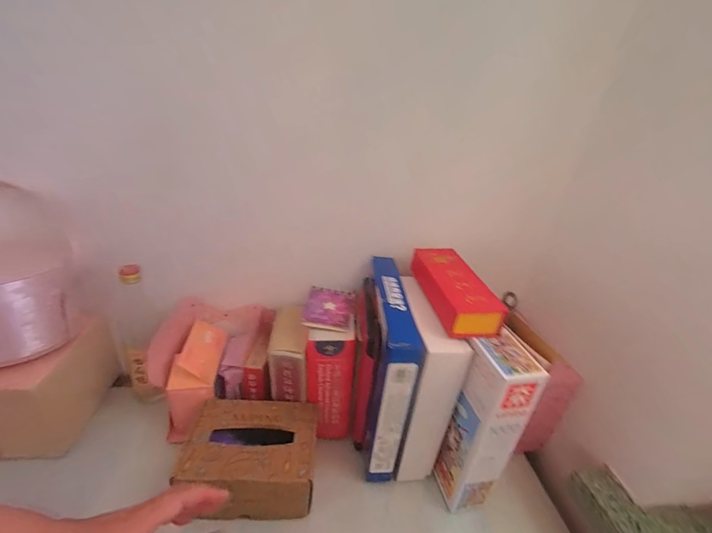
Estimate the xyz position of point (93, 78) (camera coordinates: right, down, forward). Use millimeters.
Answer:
(-232, -166, 296)

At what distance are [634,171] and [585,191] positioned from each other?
0.059 metres

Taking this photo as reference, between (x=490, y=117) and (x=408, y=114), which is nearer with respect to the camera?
(x=408, y=114)

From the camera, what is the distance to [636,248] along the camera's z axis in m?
0.489

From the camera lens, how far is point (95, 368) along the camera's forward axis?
56.7 centimetres

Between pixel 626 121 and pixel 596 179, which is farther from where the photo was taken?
pixel 596 179

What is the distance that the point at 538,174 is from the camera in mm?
491

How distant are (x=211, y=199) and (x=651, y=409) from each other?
68.8 centimetres

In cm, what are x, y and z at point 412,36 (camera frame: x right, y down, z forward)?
(4.9, -19.8, 28.9)

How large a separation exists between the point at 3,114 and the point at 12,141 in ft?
0.148

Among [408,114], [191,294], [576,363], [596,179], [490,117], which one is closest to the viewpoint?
[408,114]

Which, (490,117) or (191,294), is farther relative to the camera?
(191,294)

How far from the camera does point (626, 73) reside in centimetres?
39.2

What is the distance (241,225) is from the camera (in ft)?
1.717

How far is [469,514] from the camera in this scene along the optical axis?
51.0 cm

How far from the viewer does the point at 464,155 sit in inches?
18.25

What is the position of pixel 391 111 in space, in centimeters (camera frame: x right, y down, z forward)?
(3.9, -17.2, 37.0)

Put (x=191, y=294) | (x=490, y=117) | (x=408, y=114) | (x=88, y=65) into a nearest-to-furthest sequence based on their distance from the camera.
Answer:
(x=88, y=65) → (x=408, y=114) → (x=490, y=117) → (x=191, y=294)

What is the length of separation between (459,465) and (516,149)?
45.3 cm

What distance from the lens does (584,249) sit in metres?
0.525

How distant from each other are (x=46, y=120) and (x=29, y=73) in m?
0.066

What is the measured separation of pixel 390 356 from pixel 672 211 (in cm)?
43.3

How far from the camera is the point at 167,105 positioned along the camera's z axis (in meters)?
0.328
